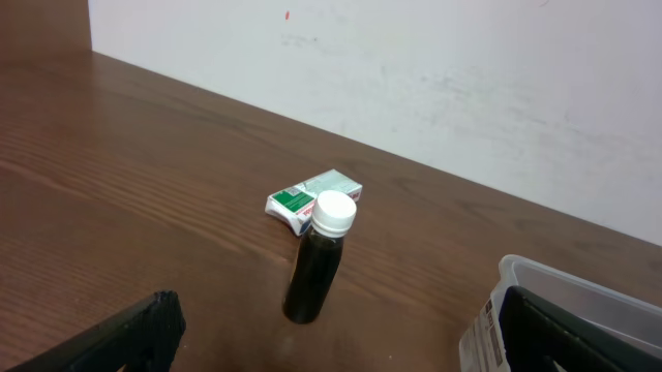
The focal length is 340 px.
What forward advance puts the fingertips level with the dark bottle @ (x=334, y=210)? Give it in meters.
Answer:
approx. 0.129 m
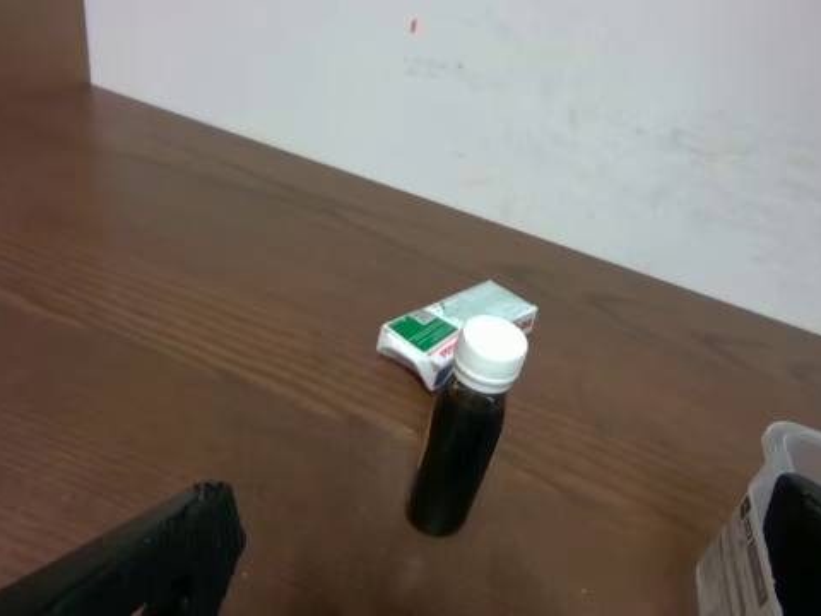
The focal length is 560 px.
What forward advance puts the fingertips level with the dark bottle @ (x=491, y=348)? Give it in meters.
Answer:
approx. 0.130 m
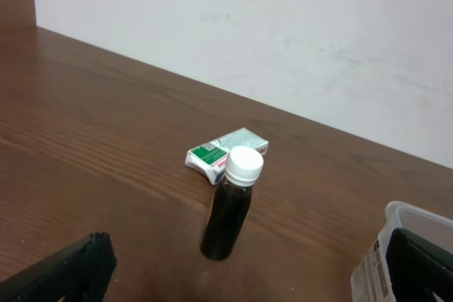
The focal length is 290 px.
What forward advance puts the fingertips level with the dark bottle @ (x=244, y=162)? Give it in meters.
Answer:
approx. 0.130 m
